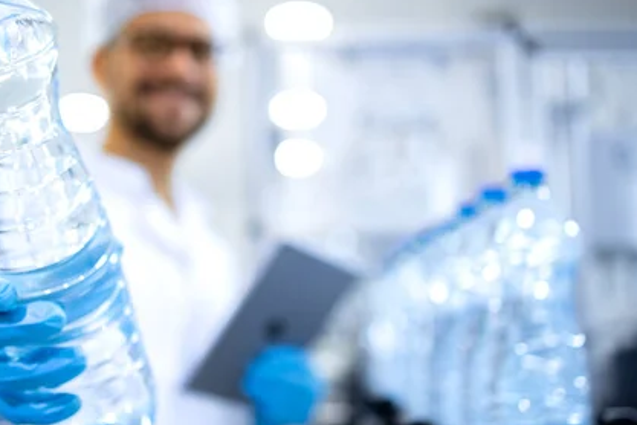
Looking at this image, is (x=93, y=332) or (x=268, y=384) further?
(x=268, y=384)

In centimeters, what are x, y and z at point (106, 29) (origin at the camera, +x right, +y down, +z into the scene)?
(-47, -41, 165)

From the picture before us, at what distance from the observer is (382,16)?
11.5ft

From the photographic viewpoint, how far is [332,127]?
9.29 feet

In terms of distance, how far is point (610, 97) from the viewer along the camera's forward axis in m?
2.55

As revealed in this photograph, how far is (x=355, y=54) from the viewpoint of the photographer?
7.26 feet

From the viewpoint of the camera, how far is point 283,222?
2524 millimetres

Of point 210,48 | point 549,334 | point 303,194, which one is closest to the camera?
point 549,334

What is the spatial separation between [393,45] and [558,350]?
1340 mm

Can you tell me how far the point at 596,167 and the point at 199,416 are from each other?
1721 millimetres

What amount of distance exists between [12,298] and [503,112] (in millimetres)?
1895

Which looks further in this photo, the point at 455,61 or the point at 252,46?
the point at 455,61

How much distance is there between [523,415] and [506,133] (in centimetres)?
138

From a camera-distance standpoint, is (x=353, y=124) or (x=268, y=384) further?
(x=353, y=124)

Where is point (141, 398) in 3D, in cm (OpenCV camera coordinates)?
(-23, 24, 95)

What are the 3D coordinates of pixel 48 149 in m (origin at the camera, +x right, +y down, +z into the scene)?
(-0.30, -0.07, 0.81)

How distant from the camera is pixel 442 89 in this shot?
2.84 meters

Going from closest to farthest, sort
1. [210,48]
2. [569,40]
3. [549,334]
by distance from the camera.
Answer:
1. [549,334]
2. [569,40]
3. [210,48]

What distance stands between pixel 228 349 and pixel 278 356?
9 cm

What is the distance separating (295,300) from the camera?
1.43 m

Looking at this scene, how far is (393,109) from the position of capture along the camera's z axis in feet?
9.56

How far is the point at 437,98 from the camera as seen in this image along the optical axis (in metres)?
2.88

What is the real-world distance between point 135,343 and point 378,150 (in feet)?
6.77
